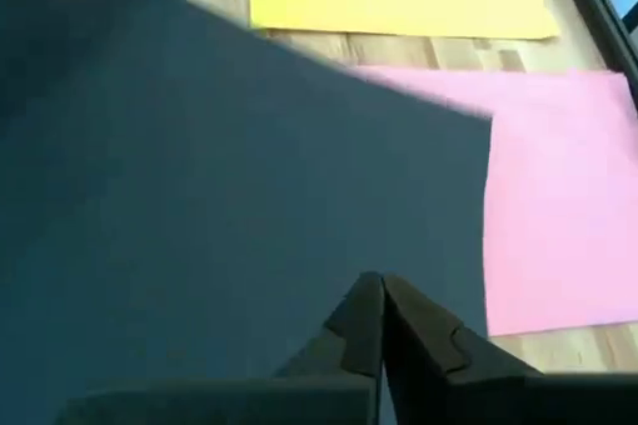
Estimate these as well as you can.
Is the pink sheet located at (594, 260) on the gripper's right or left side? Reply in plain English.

Easy: right.

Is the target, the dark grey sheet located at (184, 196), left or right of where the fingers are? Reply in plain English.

That's left.

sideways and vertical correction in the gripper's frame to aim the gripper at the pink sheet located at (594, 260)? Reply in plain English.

In the gripper's frame, pointing the fingers straight at the pink sheet located at (594, 260) calls for a shift of 17.9 cm to the right and 7.9 cm down.

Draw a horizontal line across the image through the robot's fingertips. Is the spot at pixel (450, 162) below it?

No.

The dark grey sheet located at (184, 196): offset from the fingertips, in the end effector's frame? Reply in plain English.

You'd move 11.9 cm to the left, 2.4 cm down and 16.8 cm forward.

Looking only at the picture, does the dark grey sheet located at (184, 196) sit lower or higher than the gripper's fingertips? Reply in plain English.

In the picture, the dark grey sheet located at (184, 196) appears higher than the gripper's fingertips.

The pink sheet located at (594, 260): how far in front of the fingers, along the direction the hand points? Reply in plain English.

18.3 cm or so.

